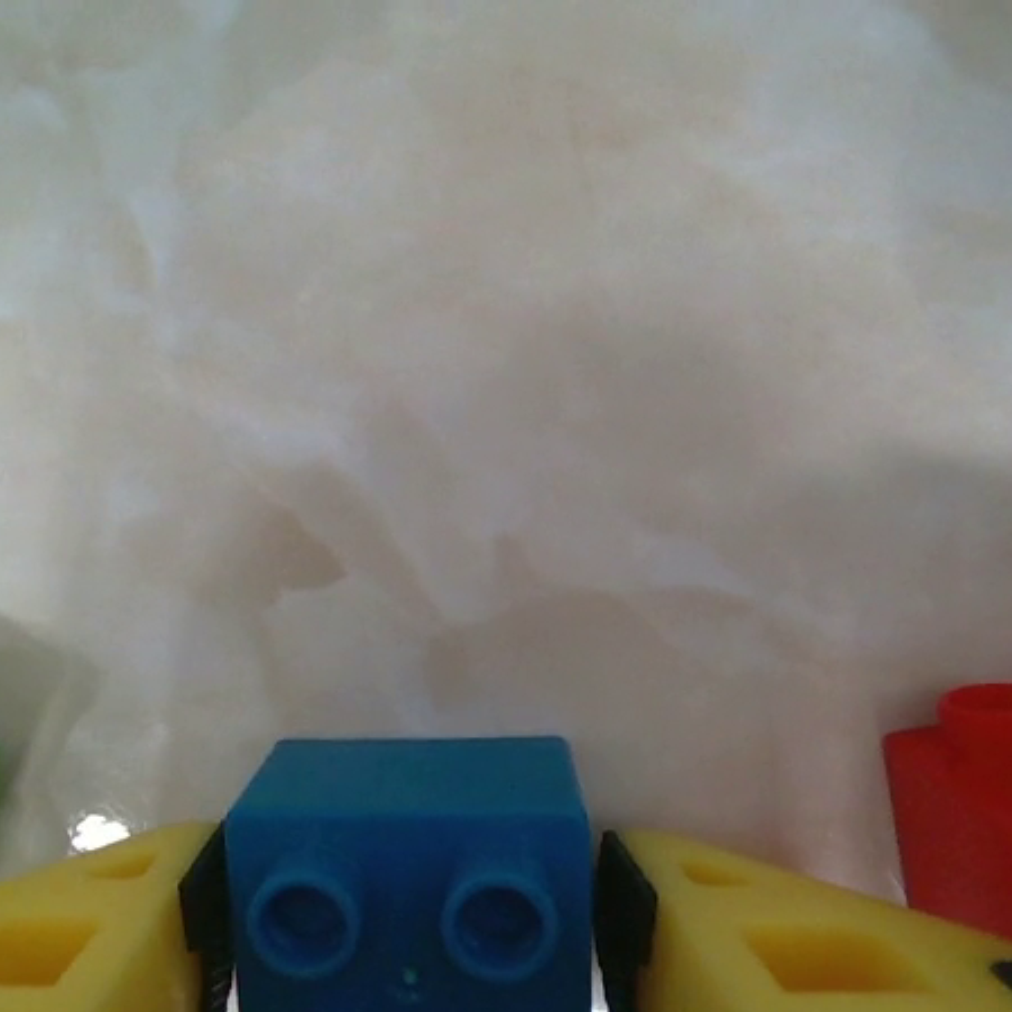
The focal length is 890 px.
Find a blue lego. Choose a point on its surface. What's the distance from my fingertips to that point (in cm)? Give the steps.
Where the fingertips would meet: at (420, 870), depth ≈ 9.4 cm
Blue lego: at (403, 821), depth ≈ 7.5 cm
Forward = object depth - fingertip depth = 7.5 - 9.4 = -1.9 cm
Right of the fingertips ≈ -0.2 cm
Down from the fingertips ≈ -1.1 cm
Distance = √(forward² + right² + down²) = √((-1.9)² + (-0.2)² + (-1.1)²) = 2.2 cm
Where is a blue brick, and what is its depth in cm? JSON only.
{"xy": [405, 900], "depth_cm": 7.5}
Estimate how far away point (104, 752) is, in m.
0.098
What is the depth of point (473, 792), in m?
0.079
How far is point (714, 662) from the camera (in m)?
0.090
